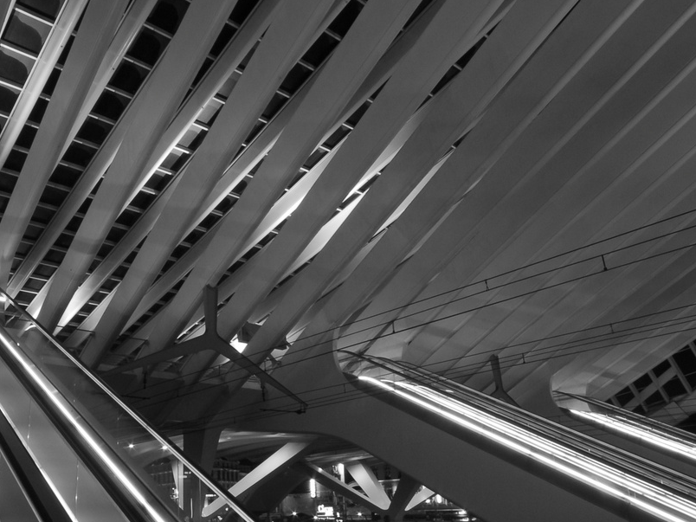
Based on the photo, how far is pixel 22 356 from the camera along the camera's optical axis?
27.6 ft

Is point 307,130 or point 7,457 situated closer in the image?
point 7,457

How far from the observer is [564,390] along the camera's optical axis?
63.7 feet

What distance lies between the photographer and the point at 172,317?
1516 cm

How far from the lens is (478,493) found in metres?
12.2

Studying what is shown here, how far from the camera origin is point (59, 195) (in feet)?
51.5

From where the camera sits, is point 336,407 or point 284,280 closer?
point 336,407

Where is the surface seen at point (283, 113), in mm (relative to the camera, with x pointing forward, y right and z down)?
(12741, -1159, -2504)

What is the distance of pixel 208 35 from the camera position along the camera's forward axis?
30.8ft

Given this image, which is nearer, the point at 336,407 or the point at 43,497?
the point at 43,497

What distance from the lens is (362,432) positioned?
1501 centimetres

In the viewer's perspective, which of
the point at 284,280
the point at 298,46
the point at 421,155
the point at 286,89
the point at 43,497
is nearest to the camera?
the point at 43,497

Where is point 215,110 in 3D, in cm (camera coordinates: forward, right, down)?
(1356, -249, -278)

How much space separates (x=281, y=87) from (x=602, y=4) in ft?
18.6

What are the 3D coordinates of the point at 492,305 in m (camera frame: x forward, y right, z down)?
(15.60, 2.85, 0.94)

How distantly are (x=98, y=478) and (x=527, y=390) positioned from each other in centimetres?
1412

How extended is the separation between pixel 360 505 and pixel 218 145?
31.6 m

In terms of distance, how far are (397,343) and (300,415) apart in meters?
2.76

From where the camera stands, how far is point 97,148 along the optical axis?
47.3ft

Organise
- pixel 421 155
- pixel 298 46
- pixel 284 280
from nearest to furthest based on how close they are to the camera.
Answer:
pixel 298 46
pixel 421 155
pixel 284 280

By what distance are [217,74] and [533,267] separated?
22.4 feet

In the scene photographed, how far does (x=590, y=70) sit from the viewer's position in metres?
10.6

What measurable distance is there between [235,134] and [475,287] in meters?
6.27
